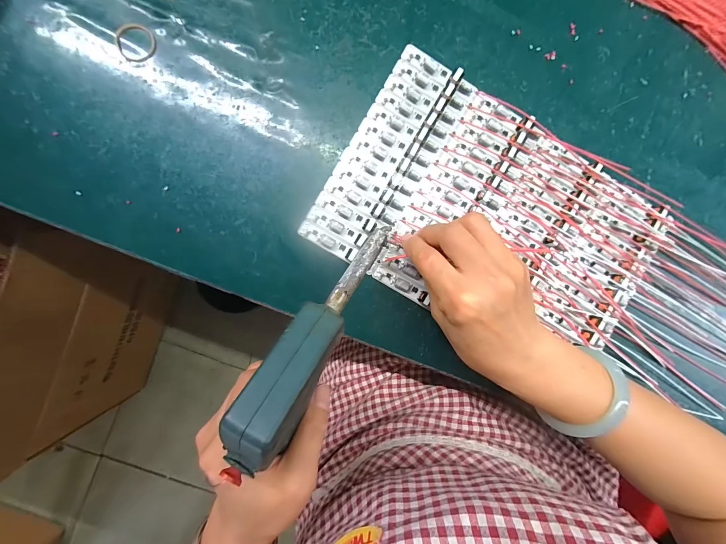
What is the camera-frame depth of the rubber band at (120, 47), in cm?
26.1
